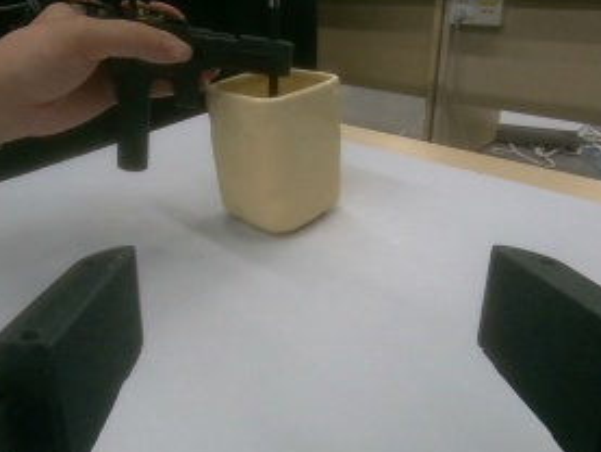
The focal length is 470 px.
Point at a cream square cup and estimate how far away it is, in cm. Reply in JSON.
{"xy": [274, 133], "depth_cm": 33.1}
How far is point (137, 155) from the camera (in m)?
0.364
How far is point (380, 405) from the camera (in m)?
0.237
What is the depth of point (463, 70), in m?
1.636
